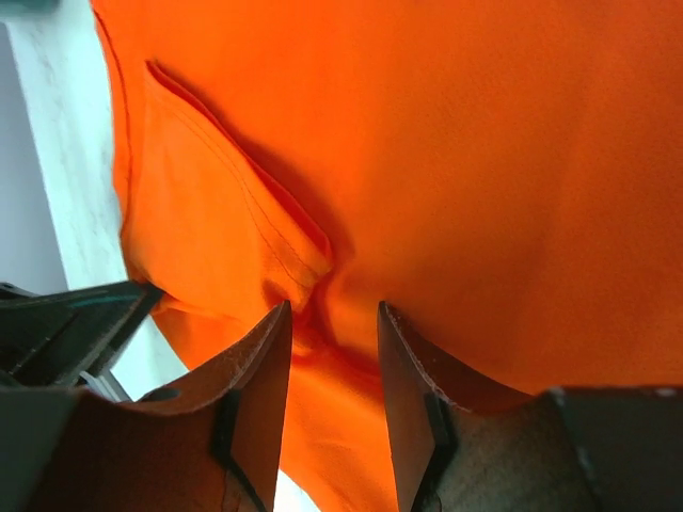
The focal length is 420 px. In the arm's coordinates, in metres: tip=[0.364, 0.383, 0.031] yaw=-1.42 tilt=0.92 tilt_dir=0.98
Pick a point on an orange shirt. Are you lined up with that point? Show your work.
Orange shirt: pixel (480, 160)
Spot straight below the gripper: (351, 307)
Error right in the picture ≈ 0.045 m
Error up in the picture ≈ 0.056 m
Picture right, in the arm's axes = (cos(yaw), sin(yaw)) = (cos(-1.42), sin(-1.42)) = (0.150, -0.989)
Picture up, in the arm's axes = (-sin(yaw), cos(yaw)) = (0.989, 0.150)
Move = error right × picture right + error up × picture up = 0.045 × (0.150, -0.989) + 0.056 × (0.989, 0.150) = (0.062, -0.036) m
New position = tip + move = (0.364, 0.383) + (0.062, -0.036) = (0.426, 0.347) m
Length of the move = √(0.062² + (-0.036)²) = 0.072 m
Lined up (within 0.02 m)? 0.072 ≥ 0.02, so no
